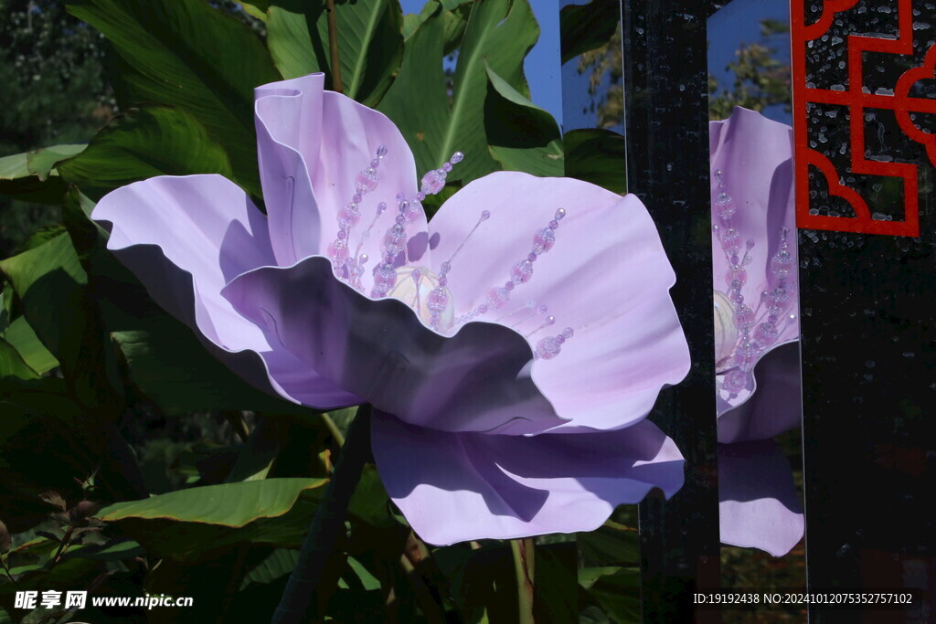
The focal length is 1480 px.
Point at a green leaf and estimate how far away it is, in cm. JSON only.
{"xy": [219, 517], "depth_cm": 138.5}
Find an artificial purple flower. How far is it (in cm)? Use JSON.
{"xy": [430, 312], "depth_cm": 142.4}
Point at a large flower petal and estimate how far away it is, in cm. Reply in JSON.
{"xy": [395, 352], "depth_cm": 129.8}
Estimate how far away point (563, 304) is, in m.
1.472
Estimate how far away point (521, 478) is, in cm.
140.4
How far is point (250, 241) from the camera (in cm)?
142.8
